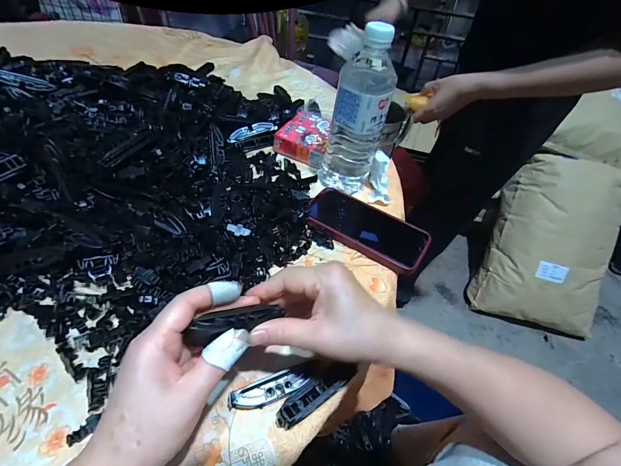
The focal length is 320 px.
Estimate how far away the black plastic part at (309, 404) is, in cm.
26.7
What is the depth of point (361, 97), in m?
0.388
